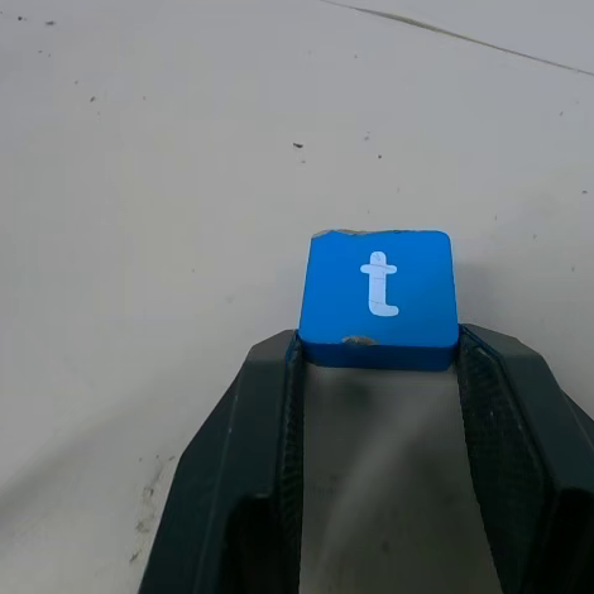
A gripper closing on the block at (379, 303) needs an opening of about 0.029 meters.
